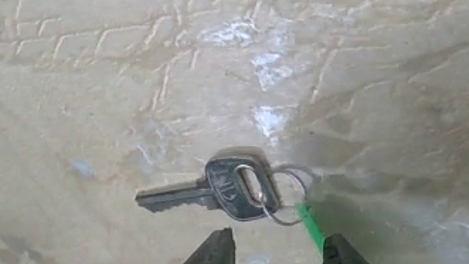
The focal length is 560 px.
After rotating the image 360 degrees, does the little green tag located at (311,226) appear to the left of the loose key located at (208,188)?
no
After turning this image a quarter turn clockwise, is the loose key located at (208,188) above or below the little green tag located at (311,226)?
above
